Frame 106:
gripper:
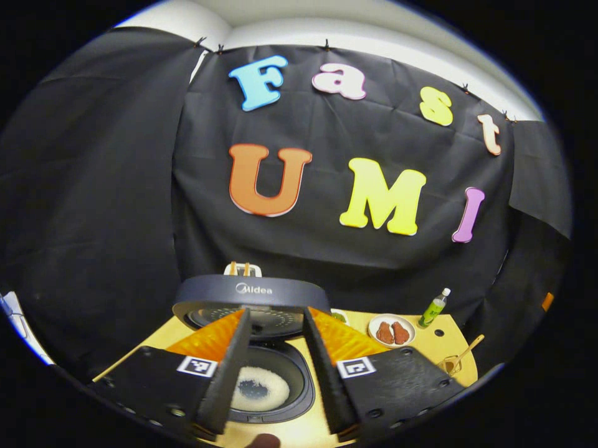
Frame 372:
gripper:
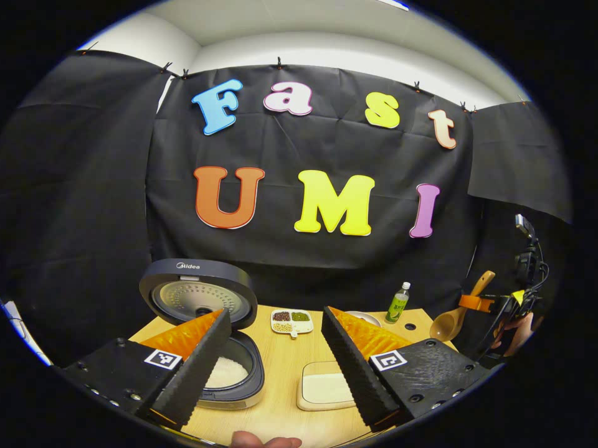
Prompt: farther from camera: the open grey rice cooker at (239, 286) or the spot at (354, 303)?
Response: The spot at (354, 303), I'd say.

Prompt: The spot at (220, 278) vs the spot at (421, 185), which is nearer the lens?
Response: Closer: the spot at (220, 278)

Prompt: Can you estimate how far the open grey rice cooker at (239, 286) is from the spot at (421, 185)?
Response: It's about 869 mm.

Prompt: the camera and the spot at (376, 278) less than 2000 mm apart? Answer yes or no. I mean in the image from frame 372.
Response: Yes

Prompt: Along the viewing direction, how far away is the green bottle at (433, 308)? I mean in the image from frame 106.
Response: 515 mm or so.

